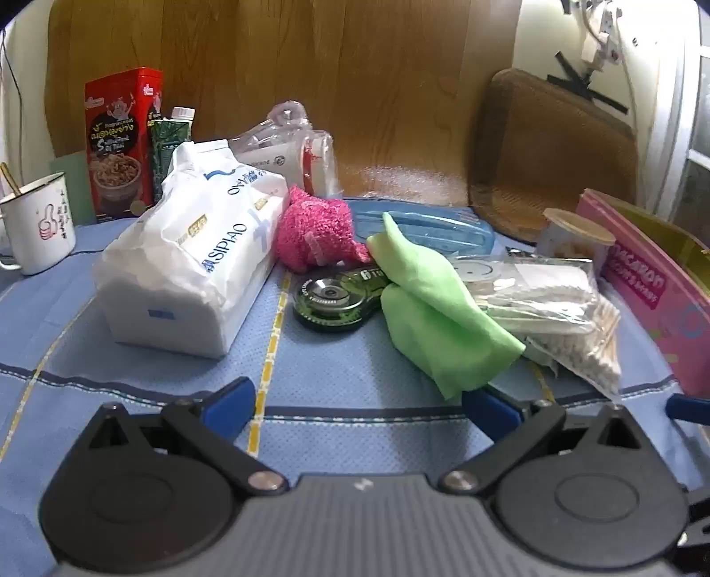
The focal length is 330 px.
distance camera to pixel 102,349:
15 centimetres
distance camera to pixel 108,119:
25 centimetres
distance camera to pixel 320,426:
13 centimetres
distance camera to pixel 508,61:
38 centimetres
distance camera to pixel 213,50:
33 centimetres
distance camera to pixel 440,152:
46 centimetres
